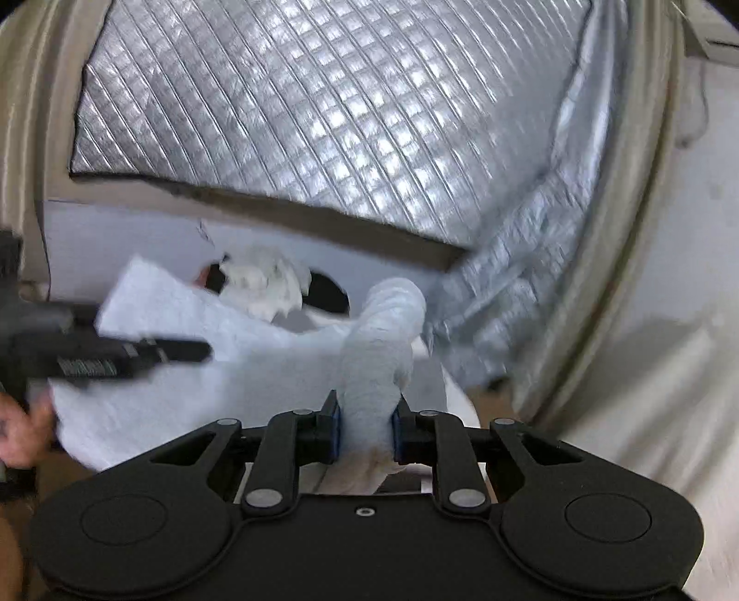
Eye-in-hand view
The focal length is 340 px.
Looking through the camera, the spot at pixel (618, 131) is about 62.9 cm away.
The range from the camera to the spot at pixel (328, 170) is 71.5 cm.
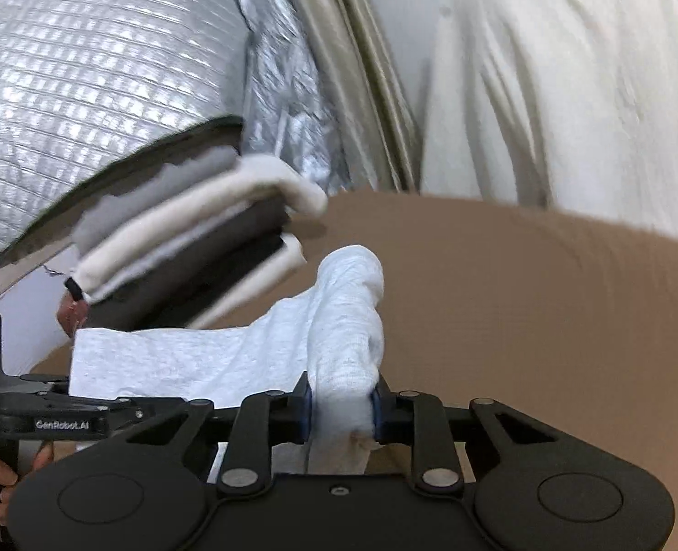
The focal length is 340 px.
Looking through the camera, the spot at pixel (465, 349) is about 30.8 cm away.
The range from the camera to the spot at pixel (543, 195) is 58.9 cm.
